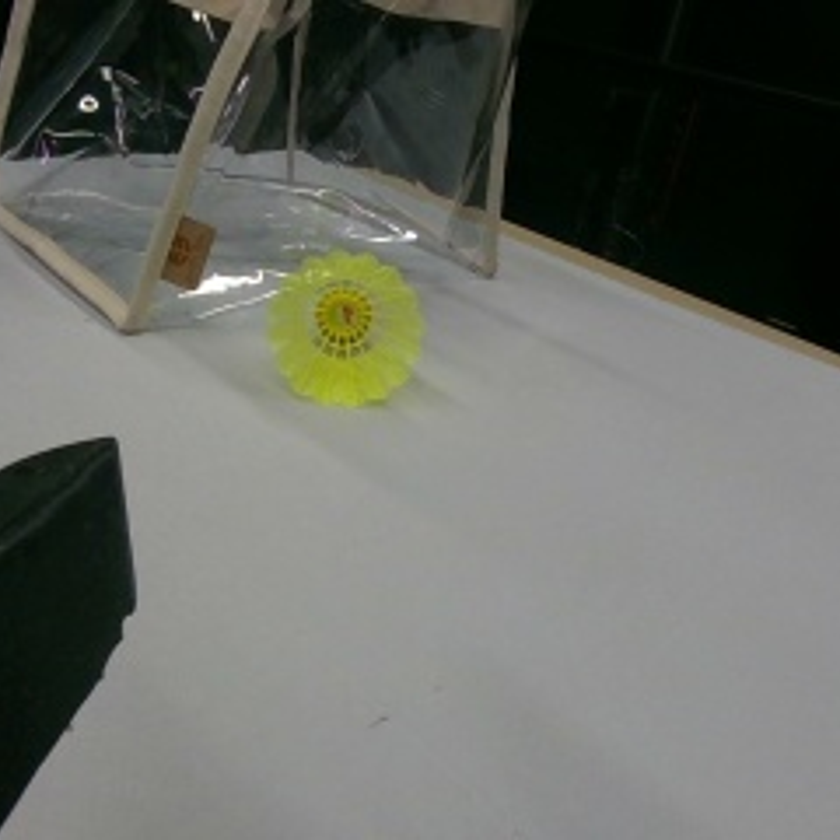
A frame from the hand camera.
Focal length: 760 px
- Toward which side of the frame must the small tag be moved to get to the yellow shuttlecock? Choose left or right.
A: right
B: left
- A
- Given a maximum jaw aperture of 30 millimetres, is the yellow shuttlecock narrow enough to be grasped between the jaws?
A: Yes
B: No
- B
